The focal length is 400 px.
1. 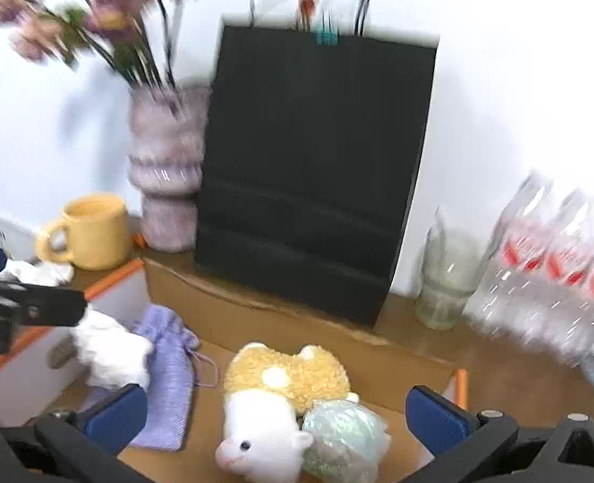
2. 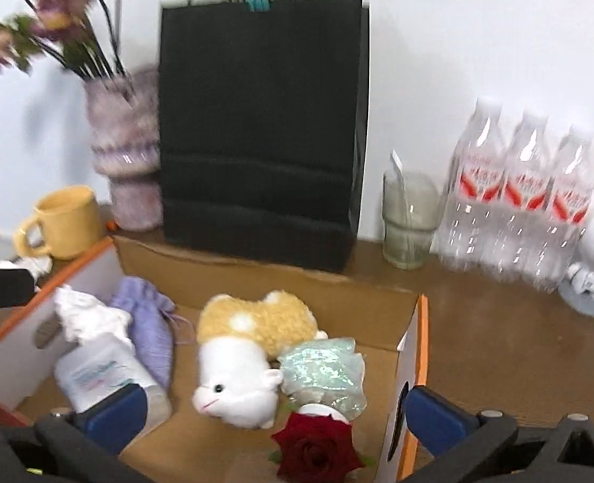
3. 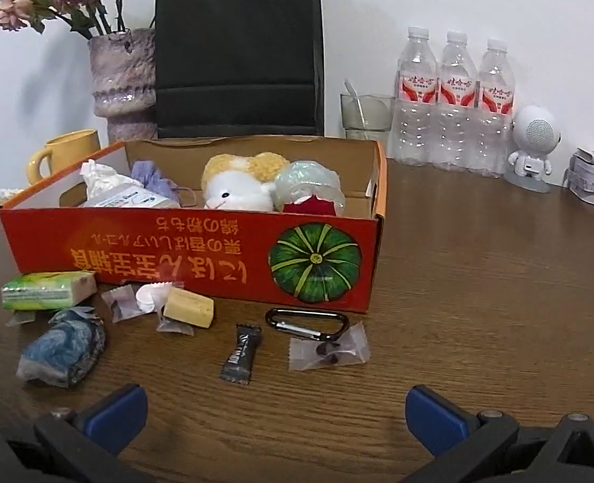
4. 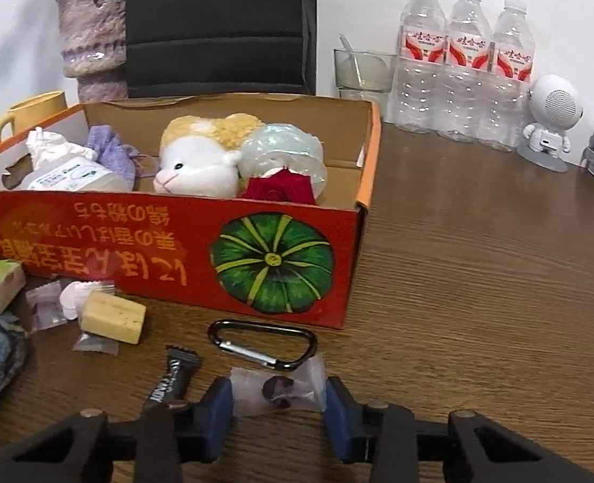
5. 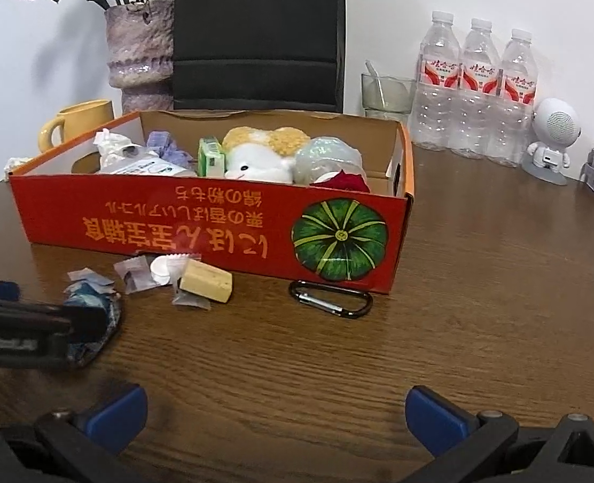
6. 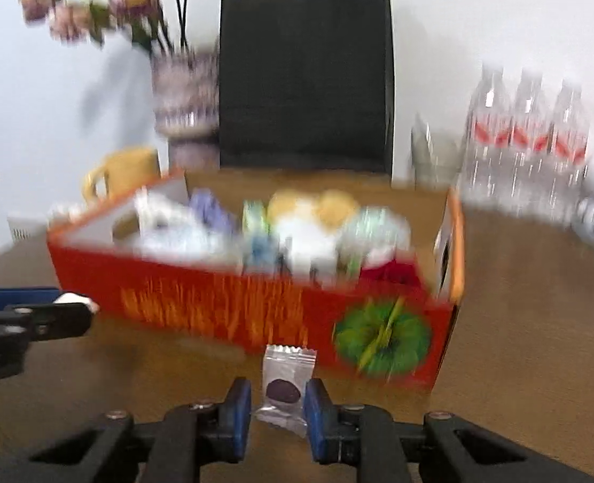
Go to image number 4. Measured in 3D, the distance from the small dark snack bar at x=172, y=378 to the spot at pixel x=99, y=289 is 7.9cm.
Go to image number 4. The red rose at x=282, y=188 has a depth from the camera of 26.1cm.
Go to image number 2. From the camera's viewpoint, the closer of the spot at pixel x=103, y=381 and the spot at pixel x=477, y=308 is the spot at pixel x=103, y=381.
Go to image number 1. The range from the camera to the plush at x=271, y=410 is 26.8cm.
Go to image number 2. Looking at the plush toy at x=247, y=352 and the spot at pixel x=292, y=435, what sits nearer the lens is the spot at pixel x=292, y=435.
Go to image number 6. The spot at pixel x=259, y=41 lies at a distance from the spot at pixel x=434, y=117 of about 29.4cm.
